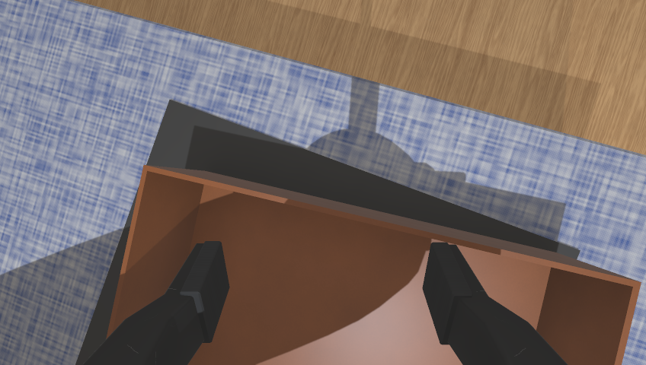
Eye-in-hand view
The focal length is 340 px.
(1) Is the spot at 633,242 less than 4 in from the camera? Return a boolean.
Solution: False
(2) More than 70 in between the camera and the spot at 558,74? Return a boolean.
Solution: False
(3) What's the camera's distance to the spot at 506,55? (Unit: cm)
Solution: 104.0 cm
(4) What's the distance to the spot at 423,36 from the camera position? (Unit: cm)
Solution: 107.5 cm
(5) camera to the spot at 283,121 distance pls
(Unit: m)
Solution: 0.220 m
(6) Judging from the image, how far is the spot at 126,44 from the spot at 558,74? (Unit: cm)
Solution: 116.6 cm
